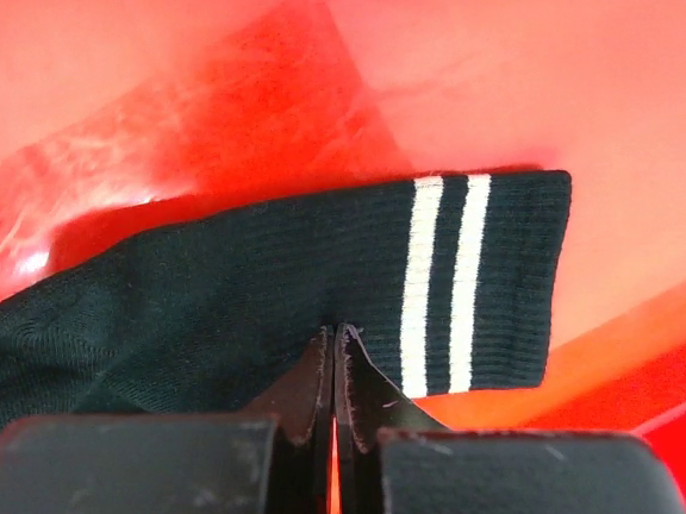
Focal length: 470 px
Is the single red bin at (x=480, y=75) found on the right side of the jaws from the camera's view? Yes or no? -> yes
Question for the scene: gripper goes 1 in ahead in its facing direction — is the single red bin at (x=480, y=75) still beyond it? Yes or no? -> yes
